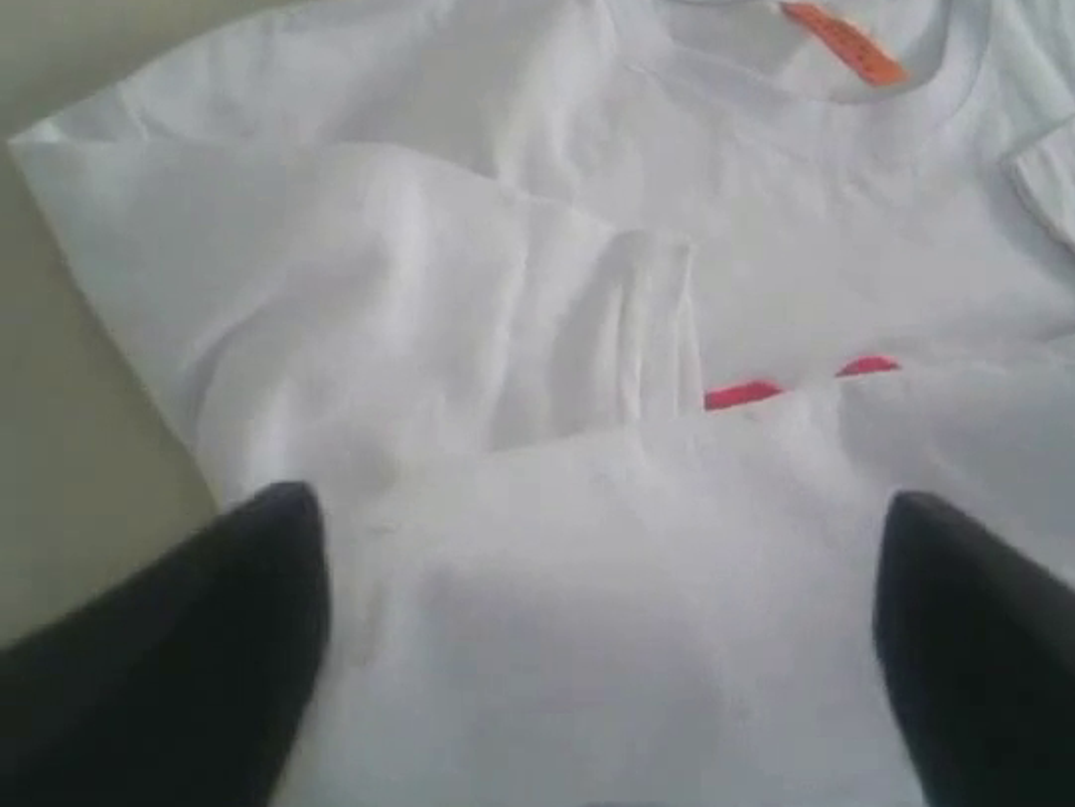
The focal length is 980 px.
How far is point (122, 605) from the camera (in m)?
0.087
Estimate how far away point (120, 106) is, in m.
0.246
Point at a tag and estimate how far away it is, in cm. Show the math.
Pixel: (845, 42)
Opposite edges: (797, 2), (895, 83)
Size in pixels = √((895 − 797)² + (83 − 2)²) = 127 px
True size ≈ 4.6 cm
Distance from the camera = focal length × true size ÷ size in pixels = 980 × 4.6 ÷ 127 = 35.5 cm
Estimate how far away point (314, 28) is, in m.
0.273
